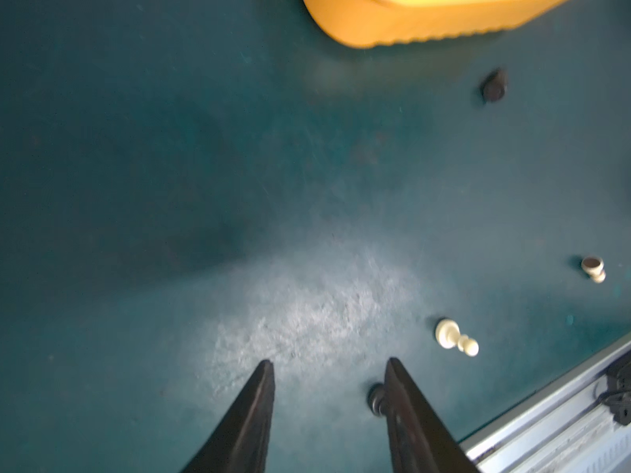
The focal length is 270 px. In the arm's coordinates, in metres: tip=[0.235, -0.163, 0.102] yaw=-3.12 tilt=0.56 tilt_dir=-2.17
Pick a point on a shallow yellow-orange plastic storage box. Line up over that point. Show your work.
Shallow yellow-orange plastic storage box: pixel (364, 23)
Going straight down, the gripper lands at: (282, 306)
Error right in the picture ≈ 0.044 m
Error up in the picture ≈ 0.165 m
Picture right, in the arm's axes = (cos(yaw), sin(yaw)) = (cos(-3.12), sin(-3.12)) = (-1.000, -0.022)
Picture up, in the arm's axes = (-sin(yaw), cos(yaw)) = (0.022, -1.000)
Move = error right · picture right + error up · picture up = 0.044 · (-1.000, -0.022) + 0.165 · (0.022, -1.000) = (-0.040, -0.166) m
Goal = tip + move = (0.235, -0.163) + (-0.040, -0.166) = (0.195, -0.329) m
Length of the move = √((-0.040)² + (-0.166)²) = 0.171 m
Lined up before the move (within 0.02 m)? 0.171 ≥ 0.02, so no
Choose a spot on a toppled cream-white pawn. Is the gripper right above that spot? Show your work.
Toppled cream-white pawn: pixel (448, 336)
Going straight down, the gripper lands at: (282, 306)
Error right in the picture ≈ 0.133 m
Error up in the picture ≈ -0.033 m
Picture right, in the arm's axes = (cos(yaw), sin(yaw)) = (cos(-3.12), sin(-3.12)) = (-1.000, -0.022)
Picture up, in the arm's axes = (-sin(yaw), cos(yaw)) = (0.022, -1.000)
Move = error right · picture right + error up · picture up = 0.133 · (-1.000, -0.022) + (-0.033) · (0.022, -1.000) = (-0.134, 0.030) m
Goal = tip + move = (0.235, -0.163) + (-0.134, 0.030) = (0.101, -0.133) m
Length of the move = √((-0.134)² + 0.030²) = 0.137 m
Lined up (within 0.02 m)? 0.137 ≥ 0.02, so no
